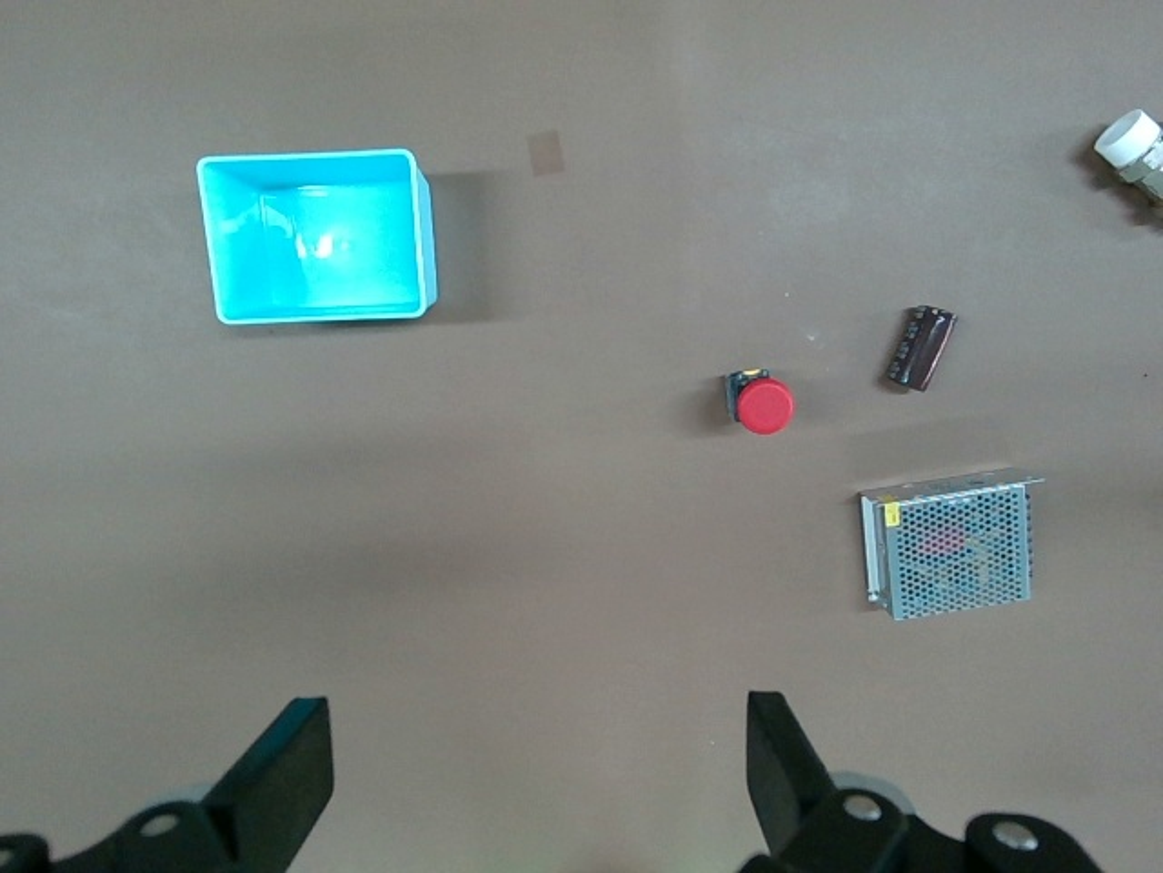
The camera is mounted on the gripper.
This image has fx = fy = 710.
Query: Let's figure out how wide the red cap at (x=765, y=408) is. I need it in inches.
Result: 1.5 in
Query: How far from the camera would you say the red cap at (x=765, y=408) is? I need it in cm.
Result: 48.5 cm
